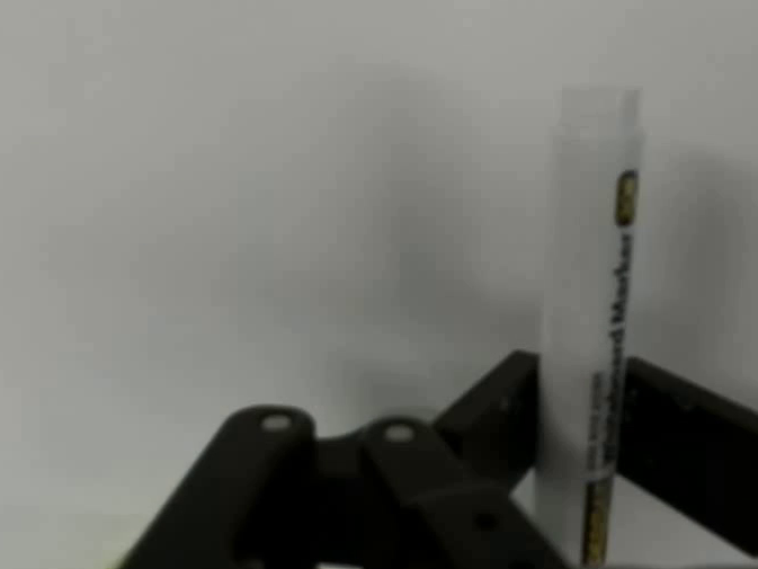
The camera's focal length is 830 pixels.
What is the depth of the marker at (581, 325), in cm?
14.0
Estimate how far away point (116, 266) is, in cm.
19.9
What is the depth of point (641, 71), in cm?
17.0
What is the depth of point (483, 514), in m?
0.099
